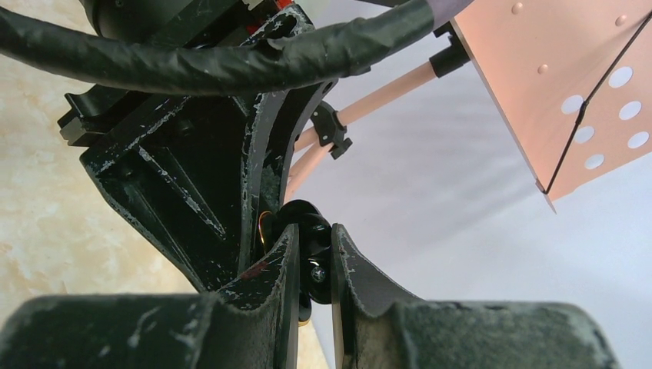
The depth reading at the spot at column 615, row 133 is 13.1 inches.
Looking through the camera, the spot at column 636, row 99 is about 12.5 inches away.
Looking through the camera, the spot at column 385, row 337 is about 1.6 inches away.
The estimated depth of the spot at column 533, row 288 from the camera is 20.2 inches.
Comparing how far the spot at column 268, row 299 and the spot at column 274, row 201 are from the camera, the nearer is the spot at column 268, row 299.
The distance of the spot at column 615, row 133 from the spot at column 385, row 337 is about 16.3 inches.
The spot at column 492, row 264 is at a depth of 21.1 inches.
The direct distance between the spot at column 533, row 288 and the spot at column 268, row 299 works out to 22.5 inches.
